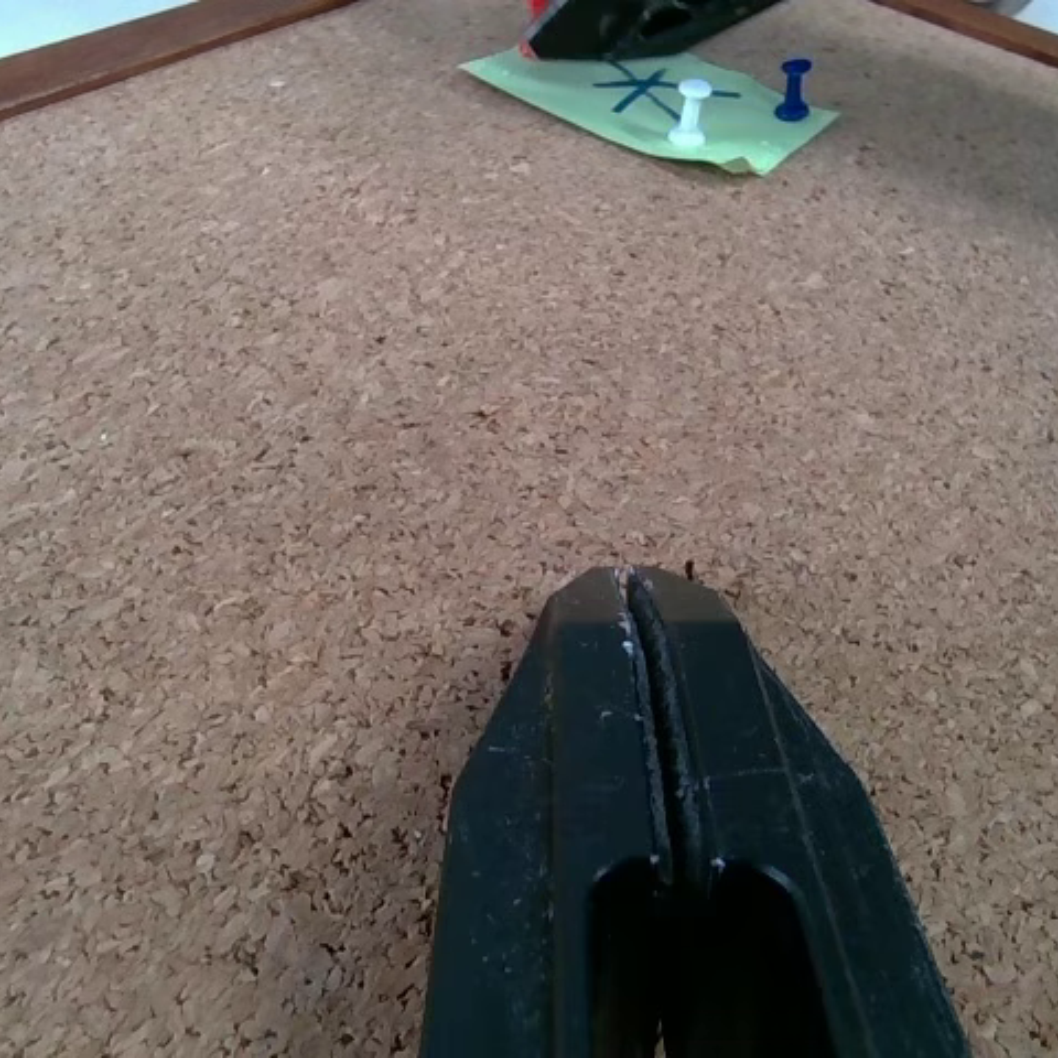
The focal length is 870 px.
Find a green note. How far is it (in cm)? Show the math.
Pixel: (624, 104)
Opposite edges: (496, 55), (803, 143)
Size in the image = sqrt((803 - 496)^2 + (143 - 55)^2) = 319 px
Physical size ≈ 7.1 cm
Depth = focal length * physical size / size in the image = 870 * 7.1 / 319 = 19.4 cm
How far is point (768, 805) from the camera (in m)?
0.061
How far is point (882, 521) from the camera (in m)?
0.122
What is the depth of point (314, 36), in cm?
19.3
